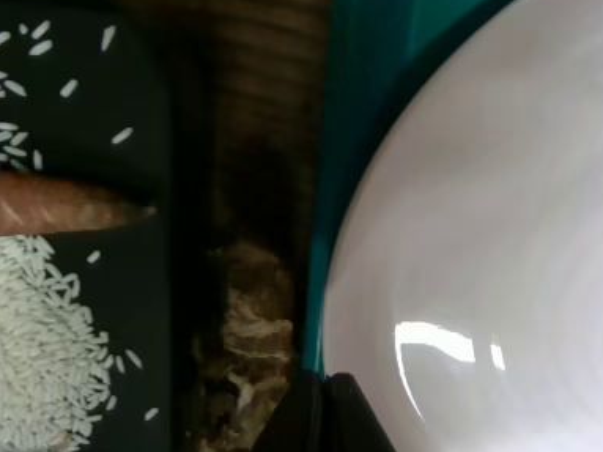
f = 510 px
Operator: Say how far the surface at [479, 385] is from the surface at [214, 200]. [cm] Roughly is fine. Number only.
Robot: 9
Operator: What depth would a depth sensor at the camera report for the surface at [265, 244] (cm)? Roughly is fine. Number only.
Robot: 14
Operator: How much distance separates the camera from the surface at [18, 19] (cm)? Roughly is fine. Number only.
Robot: 13
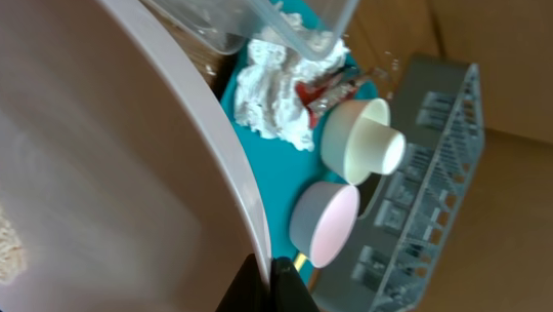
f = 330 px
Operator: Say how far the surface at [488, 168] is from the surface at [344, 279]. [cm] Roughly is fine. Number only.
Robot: 72
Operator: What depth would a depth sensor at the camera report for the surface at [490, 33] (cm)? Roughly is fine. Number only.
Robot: 61
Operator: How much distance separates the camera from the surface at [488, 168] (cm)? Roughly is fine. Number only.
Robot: 103
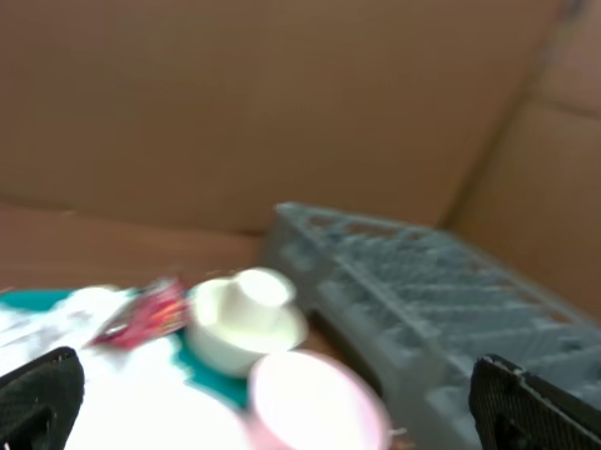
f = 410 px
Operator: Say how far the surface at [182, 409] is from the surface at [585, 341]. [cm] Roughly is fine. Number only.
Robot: 67
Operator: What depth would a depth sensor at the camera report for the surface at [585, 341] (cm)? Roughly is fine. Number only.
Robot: 68
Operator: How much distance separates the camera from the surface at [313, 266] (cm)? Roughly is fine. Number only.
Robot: 57
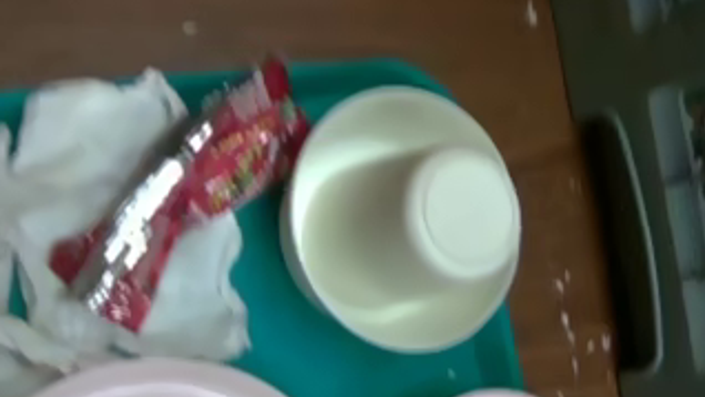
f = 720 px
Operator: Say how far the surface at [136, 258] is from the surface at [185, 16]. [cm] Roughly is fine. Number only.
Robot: 13
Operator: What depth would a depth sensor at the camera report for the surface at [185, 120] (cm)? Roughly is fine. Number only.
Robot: 32
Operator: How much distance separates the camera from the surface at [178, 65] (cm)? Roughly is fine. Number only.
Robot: 35
